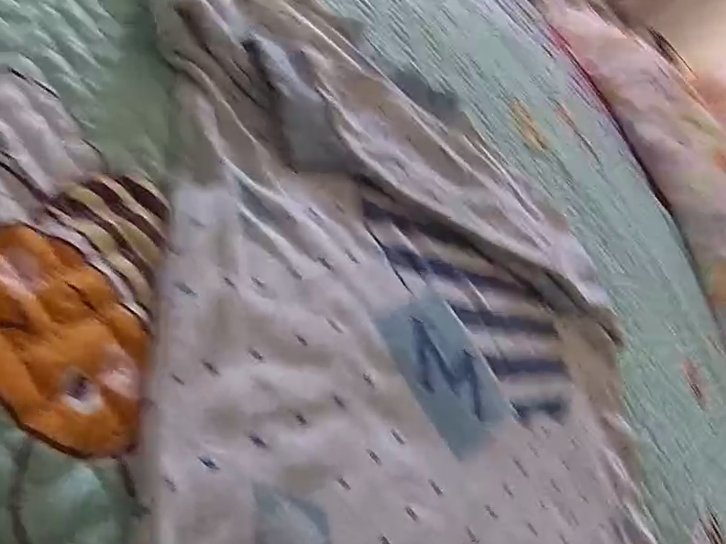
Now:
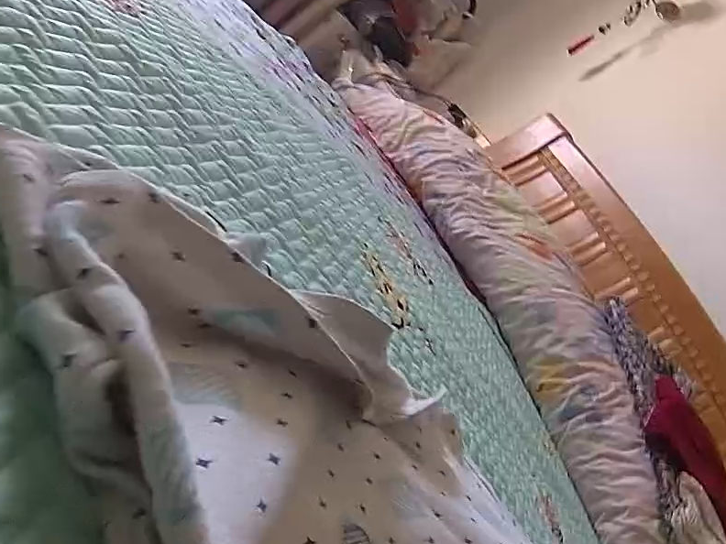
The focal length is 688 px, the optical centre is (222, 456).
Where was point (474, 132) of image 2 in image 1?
[677, 61]
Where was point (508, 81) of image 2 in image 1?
[711, 15]
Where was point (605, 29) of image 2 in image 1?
out of view
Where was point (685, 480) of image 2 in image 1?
out of view
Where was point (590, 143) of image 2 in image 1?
out of view
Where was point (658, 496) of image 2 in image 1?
out of view
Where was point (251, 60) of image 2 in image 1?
out of view
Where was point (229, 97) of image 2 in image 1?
out of view
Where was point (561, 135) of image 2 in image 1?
out of view
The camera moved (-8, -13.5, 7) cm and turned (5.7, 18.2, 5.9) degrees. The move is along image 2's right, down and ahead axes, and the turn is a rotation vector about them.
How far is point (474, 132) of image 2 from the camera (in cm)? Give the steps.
In image 1: (677, 61)
Lens distortion: too large to triangulate
Estimated depth: about 215.7 cm
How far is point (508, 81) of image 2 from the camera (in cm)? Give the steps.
In image 1: (711, 15)
Lens distortion: too large to triangulate
Estimated depth: about 212.9 cm
